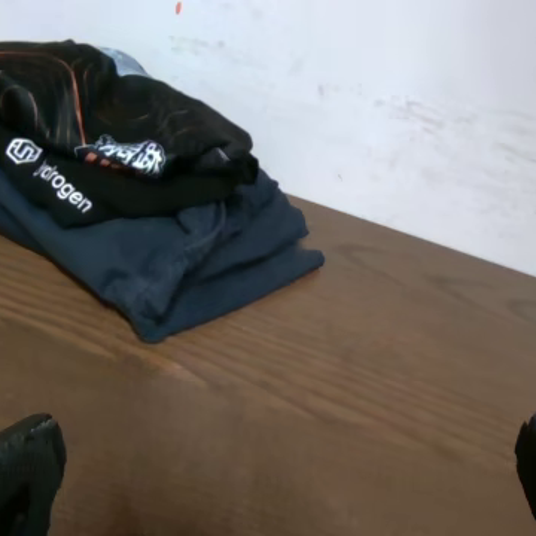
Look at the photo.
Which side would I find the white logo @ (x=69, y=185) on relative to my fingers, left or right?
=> left
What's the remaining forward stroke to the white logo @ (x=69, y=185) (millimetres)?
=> 248 millimetres
